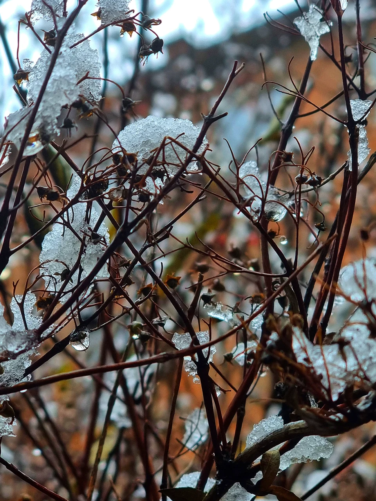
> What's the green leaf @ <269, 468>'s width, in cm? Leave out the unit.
0.8
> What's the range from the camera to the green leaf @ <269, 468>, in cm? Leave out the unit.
31.1
